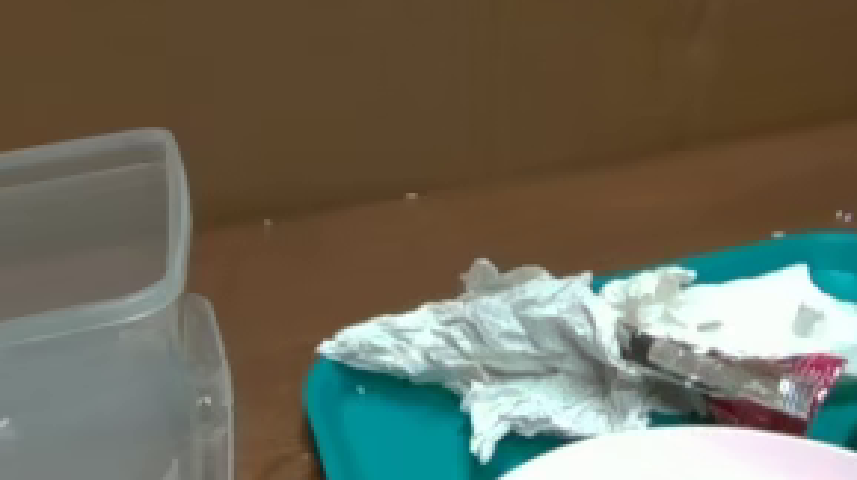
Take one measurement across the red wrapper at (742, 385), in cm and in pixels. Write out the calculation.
Actual size ≈ 6.1 cm
Edges: (652, 374), (825, 395)
Size in pixels = √((825 − 652)² + (395 − 374)²) = 174 px
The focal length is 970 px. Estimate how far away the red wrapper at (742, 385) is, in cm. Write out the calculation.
Depth = focal length × actual size / size in pixels = 970 × 6.1 / 174 = 34.0 cm
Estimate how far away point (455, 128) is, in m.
0.611
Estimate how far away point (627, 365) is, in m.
0.374
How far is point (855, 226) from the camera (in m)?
0.521
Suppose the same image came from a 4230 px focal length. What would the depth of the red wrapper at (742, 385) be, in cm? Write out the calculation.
Depth = focal length × actual size / size in pixels = 4230 × 6.1 / 174 = 148.3 cm
